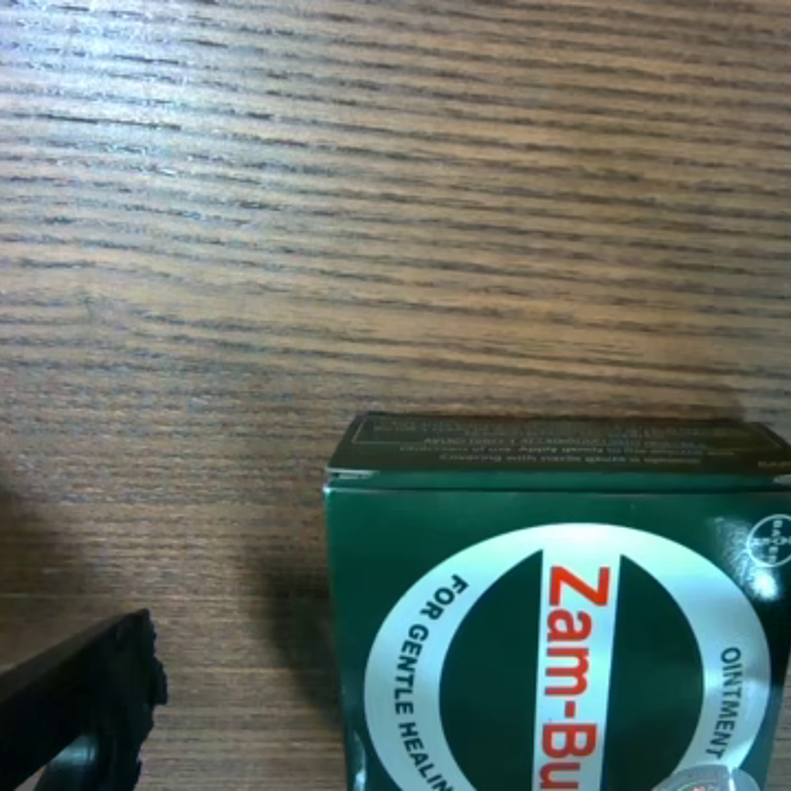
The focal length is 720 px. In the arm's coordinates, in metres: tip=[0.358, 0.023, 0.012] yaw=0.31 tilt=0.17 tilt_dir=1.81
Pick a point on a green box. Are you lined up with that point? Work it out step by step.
Green box: pixel (570, 552)
Going straight down, the gripper lands at: (498, 649)
Offset right in the image ≈ 0.009 m
Offset up in the image ≈ 0.015 m
Image right, in the arm's axes = (cos(yaw), sin(yaw)) = (cos(0.31), sin(0.31)) = (0.952, 0.305)
Image up, in the arm's axes = (-sin(yaw), cos(yaw)) = (-0.305, 0.952)
Move = offset right * image right + offset up * image up = 0.009 * (0.952, 0.305) + 0.015 * (-0.305, 0.952) = (0.004, 0.017) m
New position = tip + move = (0.358, 0.023) + (0.004, 0.017) = (0.362, 0.040) m
Distance to move = sqrt(0.004^2 + 0.017^2) = 0.017 m
Lined up (within 0.02 m)? 0.017 < 0.02, so yes
